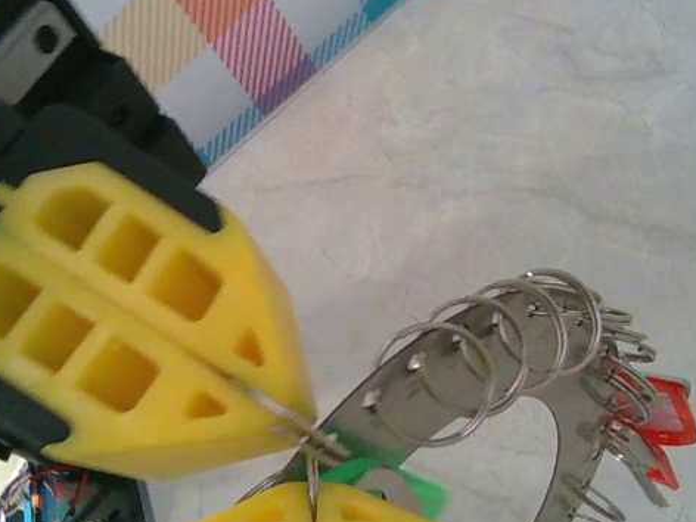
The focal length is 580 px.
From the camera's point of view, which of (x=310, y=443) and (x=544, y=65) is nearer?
(x=310, y=443)

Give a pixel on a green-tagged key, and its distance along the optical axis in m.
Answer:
(398, 484), 0.108 m

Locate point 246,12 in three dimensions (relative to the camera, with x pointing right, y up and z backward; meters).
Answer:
(-0.114, 0.279, -0.661)

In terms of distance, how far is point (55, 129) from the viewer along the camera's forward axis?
0.102 m

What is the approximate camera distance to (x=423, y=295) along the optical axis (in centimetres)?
39.3

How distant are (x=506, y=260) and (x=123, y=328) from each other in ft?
1.044

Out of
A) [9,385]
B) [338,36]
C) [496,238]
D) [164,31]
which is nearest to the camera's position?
[9,385]

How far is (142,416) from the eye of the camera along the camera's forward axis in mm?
88

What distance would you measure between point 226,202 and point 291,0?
0.262m

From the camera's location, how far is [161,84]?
653 mm

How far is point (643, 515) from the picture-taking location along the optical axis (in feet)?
0.853

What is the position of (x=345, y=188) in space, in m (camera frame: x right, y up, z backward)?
(-0.003, 0.062, -0.504)

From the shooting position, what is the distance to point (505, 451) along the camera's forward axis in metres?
0.305

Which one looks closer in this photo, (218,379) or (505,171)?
(218,379)

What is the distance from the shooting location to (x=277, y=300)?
10.6 centimetres

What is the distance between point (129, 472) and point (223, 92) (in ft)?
2.137

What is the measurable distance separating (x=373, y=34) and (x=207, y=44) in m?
0.187

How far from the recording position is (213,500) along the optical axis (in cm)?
37.4

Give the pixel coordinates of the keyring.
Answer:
[429, 391]
